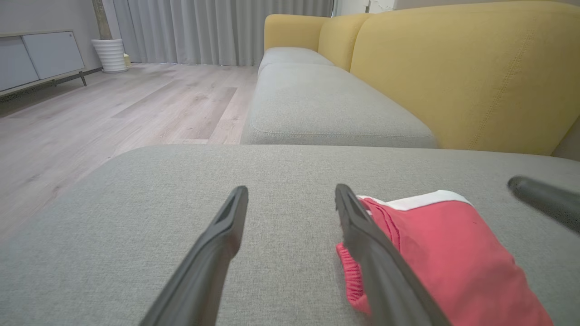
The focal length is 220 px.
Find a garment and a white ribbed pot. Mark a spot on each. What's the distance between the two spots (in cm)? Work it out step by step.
Garment: at (444, 244), depth ~ 17.7 cm
White ribbed pot: at (109, 54), depth ~ 256.5 cm
Gap across the image ~ 273.3 cm
Depth gap = 256.5 - 17.7 = 238.8 cm
Distance = sqrt(gap across the image**2 + depth gap**2) = sqrt(273.3**2 + 238.8**2) = 362.9 cm
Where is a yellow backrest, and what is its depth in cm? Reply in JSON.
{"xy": [452, 68], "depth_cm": 62.5}
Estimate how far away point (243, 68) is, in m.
3.249
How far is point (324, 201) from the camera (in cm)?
27.9
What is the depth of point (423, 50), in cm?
75.5
